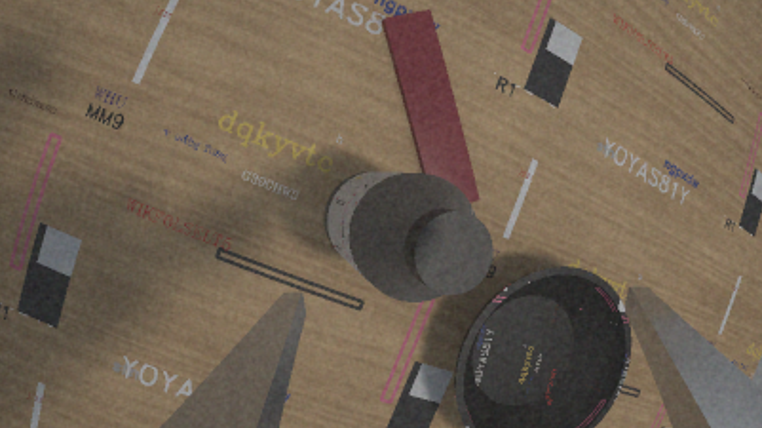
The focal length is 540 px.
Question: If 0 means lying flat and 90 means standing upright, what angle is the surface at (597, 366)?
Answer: 58 deg

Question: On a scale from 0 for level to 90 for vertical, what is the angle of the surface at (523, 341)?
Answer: 0 deg

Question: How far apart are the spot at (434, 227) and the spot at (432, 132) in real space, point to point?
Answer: 14.2 centimetres

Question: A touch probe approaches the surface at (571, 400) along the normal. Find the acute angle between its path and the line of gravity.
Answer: 55 deg

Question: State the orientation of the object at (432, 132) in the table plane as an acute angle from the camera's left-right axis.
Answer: 74 deg

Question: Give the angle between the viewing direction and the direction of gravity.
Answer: 15 deg

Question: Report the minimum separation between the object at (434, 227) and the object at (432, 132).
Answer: 1.0 centimetres

